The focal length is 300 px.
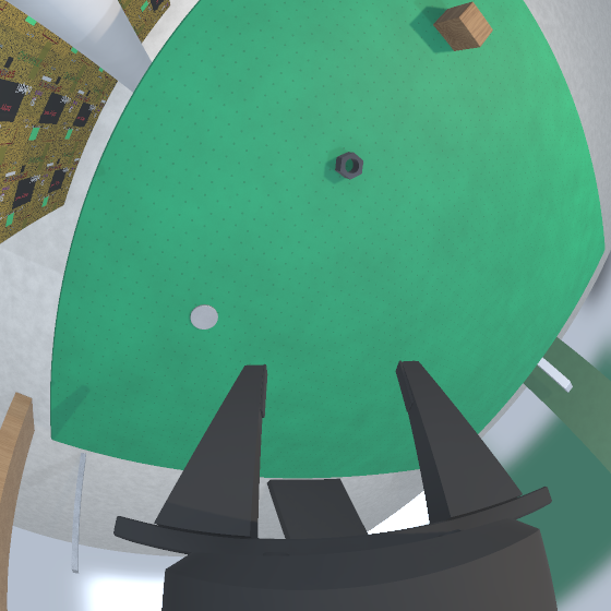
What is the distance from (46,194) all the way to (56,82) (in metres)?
0.378

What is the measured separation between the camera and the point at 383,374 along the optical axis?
37.5 cm

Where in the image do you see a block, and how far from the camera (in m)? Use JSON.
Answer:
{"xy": [464, 26], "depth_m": 0.149}

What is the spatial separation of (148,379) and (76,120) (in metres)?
0.835

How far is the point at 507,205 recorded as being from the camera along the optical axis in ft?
1.002

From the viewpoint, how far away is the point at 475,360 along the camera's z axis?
455 mm

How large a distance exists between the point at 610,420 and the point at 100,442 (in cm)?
232.3

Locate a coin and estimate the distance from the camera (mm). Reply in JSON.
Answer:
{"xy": [204, 316], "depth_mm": 247}

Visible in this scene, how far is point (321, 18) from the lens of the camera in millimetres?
152

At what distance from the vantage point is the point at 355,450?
0.461 metres

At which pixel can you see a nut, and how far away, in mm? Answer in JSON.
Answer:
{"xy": [355, 167], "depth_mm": 222}

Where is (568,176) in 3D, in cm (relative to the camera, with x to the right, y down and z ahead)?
(43.4, -21.3, 32.5)

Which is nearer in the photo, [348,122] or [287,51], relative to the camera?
[287,51]

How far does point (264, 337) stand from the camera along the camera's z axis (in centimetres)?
28.1

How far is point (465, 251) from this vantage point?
1.037 ft

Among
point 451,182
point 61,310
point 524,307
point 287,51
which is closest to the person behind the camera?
point 287,51

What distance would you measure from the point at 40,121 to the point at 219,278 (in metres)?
0.662

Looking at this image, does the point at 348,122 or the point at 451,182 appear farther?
the point at 451,182

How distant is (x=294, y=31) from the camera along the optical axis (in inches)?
6.04

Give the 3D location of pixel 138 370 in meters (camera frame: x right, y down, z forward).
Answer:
(-0.160, 0.062, 0.251)
